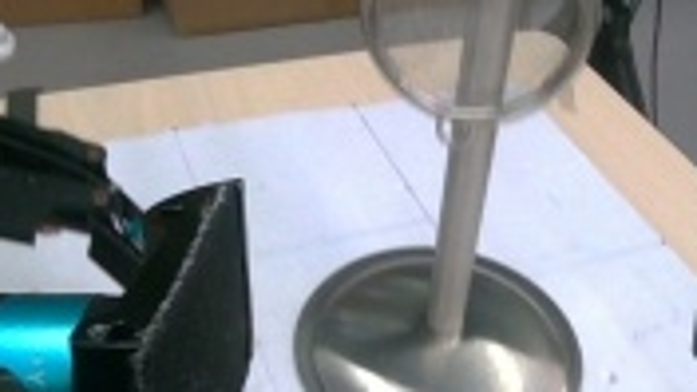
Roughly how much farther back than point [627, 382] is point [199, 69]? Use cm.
Approximately 146 centimetres
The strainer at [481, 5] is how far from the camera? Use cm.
Approximately 31 centimetres
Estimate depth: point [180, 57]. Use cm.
Approximately 193 centimetres
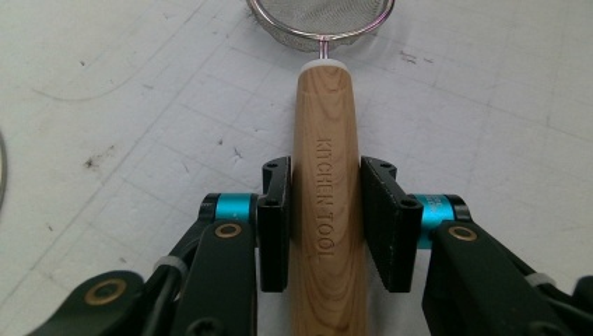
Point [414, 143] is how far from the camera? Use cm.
Approximately 12 centimetres
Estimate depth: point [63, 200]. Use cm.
Approximately 12 centimetres
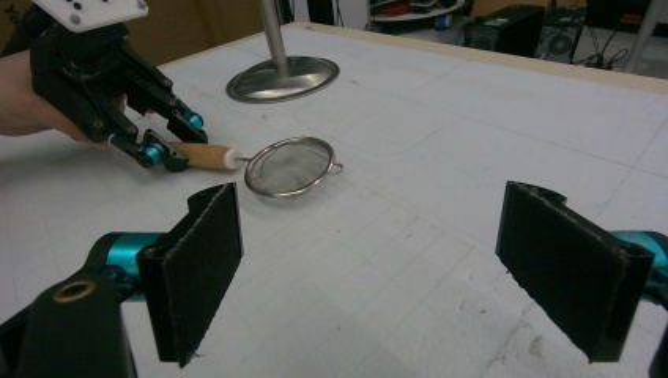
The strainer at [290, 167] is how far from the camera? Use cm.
Approximately 28 centimetres
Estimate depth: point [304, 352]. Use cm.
Approximately 16 centimetres
